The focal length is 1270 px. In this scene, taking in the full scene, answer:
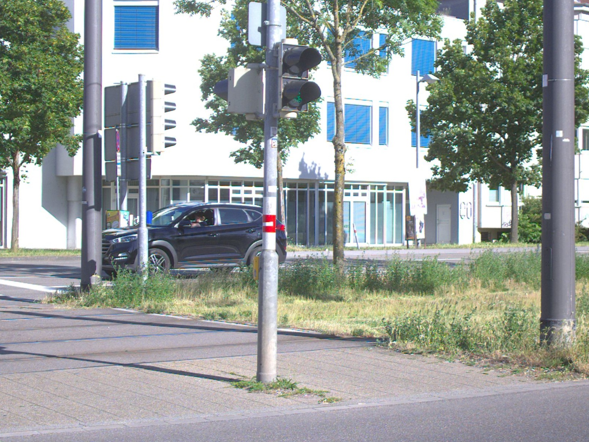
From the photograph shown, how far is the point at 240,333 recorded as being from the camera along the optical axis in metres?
14.9

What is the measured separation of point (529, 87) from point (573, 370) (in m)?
35.2

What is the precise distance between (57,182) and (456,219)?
2099cm

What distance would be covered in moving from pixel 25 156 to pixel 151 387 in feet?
116

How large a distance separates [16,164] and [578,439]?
37.2 metres

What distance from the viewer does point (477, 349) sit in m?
12.9

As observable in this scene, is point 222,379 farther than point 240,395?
Yes

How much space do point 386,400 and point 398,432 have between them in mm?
1402

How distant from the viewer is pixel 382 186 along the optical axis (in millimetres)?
57726

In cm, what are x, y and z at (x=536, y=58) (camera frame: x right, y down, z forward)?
(874, -582, 4613)

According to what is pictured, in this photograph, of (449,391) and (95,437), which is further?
(449,391)

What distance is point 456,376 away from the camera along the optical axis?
1165cm

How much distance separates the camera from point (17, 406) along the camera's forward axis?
9.48m

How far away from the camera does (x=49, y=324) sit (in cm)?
1600

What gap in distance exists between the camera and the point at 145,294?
1886 centimetres

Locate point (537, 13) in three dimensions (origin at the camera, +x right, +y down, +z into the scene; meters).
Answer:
(8.87, -7.52, 46.61)

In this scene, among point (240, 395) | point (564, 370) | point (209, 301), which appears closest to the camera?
point (240, 395)

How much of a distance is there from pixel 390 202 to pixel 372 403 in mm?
48243

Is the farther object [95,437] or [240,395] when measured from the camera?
[240,395]

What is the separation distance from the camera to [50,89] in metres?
35.5

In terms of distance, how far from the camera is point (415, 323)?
15.9m

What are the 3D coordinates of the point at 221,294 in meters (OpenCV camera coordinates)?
(-1.12, 1.11, 19.39)

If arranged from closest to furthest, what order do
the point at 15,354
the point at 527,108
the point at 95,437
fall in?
the point at 95,437
the point at 15,354
the point at 527,108
